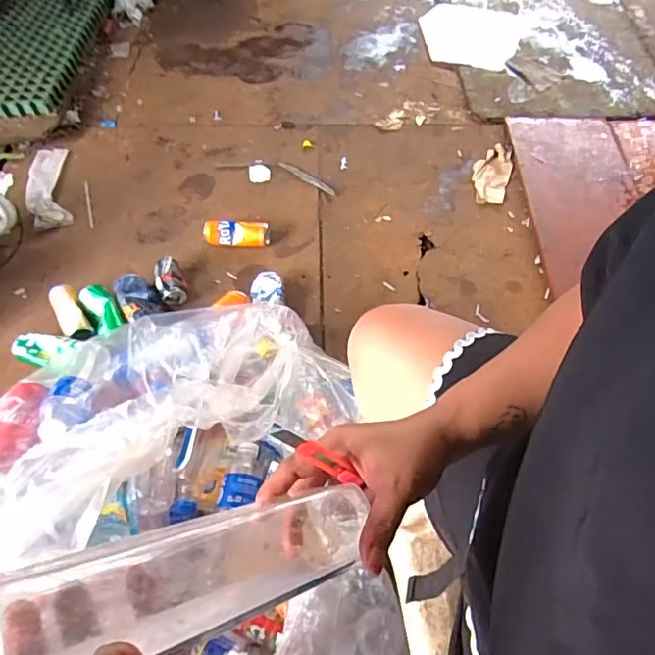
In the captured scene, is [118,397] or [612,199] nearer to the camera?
[118,397]

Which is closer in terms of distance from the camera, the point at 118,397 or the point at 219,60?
the point at 118,397

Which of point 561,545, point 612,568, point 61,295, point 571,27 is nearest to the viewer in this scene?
point 612,568

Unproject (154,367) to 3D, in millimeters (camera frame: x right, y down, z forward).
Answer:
(-284, 65, 933)

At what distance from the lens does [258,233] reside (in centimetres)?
128.7

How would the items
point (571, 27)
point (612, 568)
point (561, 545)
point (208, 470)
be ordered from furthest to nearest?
point (571, 27) → point (208, 470) → point (561, 545) → point (612, 568)

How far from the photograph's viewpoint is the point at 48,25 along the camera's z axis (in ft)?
5.727

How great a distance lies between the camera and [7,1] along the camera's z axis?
1.847 meters

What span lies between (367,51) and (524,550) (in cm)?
179.3

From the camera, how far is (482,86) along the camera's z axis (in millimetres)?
1578

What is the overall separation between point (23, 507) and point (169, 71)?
140.4cm

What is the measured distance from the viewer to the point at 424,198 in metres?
1.409

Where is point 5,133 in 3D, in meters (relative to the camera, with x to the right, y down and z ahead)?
(-0.822, -0.498, 1.449)

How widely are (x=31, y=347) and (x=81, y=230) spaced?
1.170ft

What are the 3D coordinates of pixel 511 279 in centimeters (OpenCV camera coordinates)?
(43.1, -11.2, 125.1)

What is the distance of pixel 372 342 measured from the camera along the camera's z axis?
59.3cm

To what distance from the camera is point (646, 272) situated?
0.829 ft

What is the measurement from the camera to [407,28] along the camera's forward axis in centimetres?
182.3

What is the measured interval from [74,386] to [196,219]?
60.8cm

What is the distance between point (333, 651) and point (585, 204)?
116.3 centimetres

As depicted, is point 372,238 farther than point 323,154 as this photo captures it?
No

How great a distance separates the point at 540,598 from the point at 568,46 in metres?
1.858

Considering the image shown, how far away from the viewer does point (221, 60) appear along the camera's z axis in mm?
1715
